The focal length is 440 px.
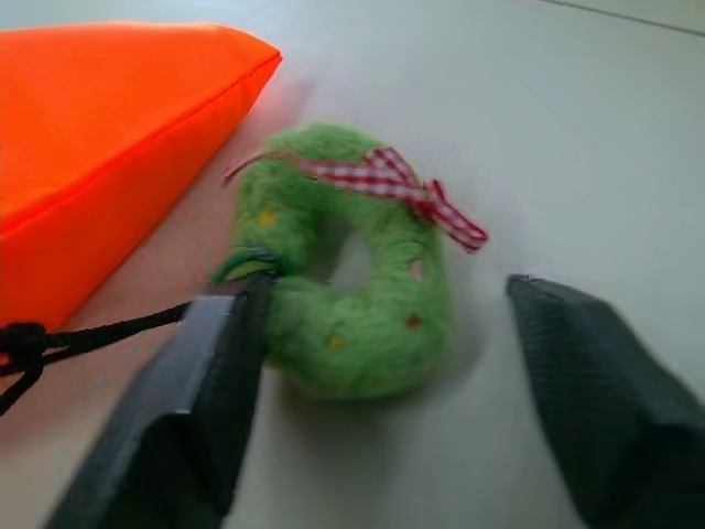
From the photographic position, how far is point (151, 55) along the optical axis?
0.438ft

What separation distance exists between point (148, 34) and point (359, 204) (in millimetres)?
95

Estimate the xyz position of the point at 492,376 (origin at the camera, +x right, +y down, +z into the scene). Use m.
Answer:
(0.032, 0.024, 0.095)

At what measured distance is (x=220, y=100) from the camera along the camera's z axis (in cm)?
13.5

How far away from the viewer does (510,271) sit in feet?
0.345

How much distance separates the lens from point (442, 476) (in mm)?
84

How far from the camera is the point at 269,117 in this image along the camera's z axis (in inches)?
6.32

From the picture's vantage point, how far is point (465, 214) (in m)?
0.115

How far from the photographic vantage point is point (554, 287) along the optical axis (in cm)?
8.4

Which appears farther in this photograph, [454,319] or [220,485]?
[454,319]

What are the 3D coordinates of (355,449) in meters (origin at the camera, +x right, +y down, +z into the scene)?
(0.002, 0.038, 0.090)

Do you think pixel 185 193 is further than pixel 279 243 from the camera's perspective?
Yes

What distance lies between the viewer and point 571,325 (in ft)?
0.244

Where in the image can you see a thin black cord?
(77,334)

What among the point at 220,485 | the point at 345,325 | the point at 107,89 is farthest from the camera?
the point at 107,89

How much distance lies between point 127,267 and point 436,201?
98 millimetres

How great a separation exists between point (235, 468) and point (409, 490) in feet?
0.112
